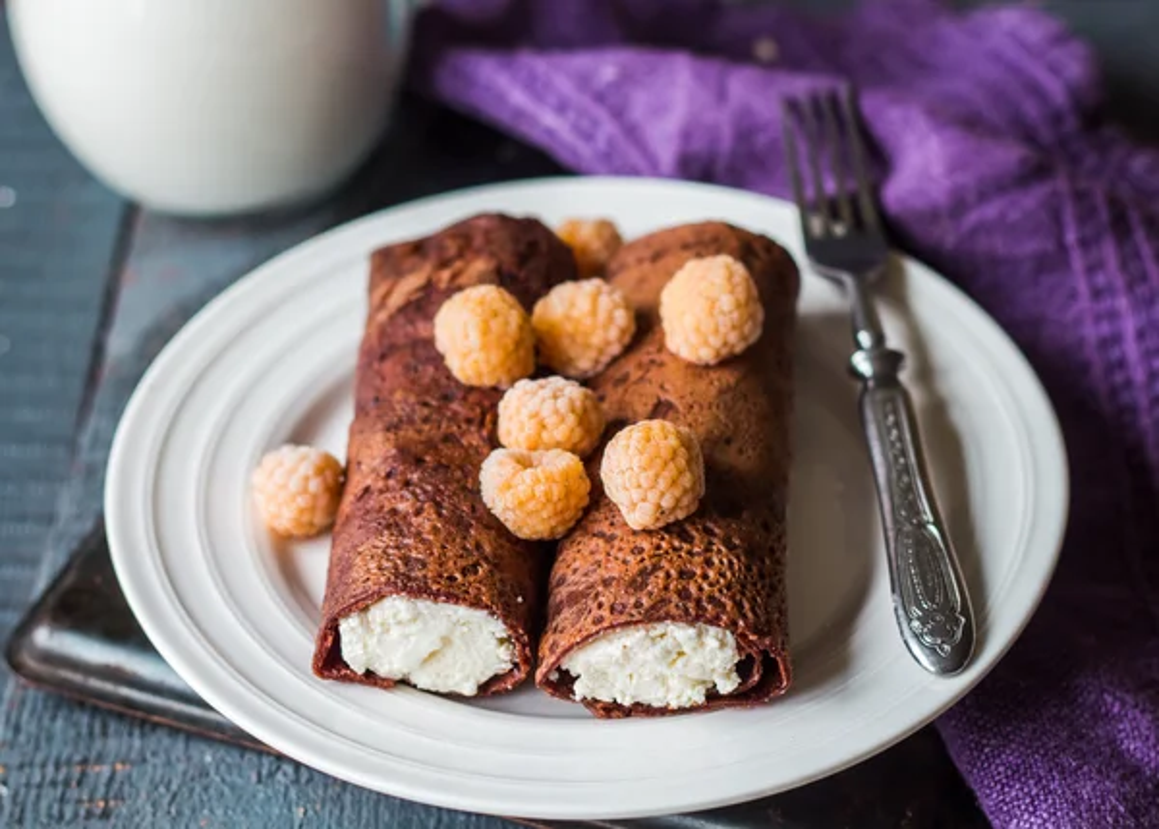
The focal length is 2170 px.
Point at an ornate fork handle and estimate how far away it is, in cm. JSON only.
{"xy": [912, 520], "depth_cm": 47.8}
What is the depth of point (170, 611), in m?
0.470
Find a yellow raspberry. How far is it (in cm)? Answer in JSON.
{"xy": [711, 310], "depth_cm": 48.4}
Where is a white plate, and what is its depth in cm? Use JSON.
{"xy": [532, 735], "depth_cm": 45.1}
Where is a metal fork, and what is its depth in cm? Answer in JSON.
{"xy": [881, 385], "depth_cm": 51.6}
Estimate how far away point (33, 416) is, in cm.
58.3
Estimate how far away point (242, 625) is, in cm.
47.1
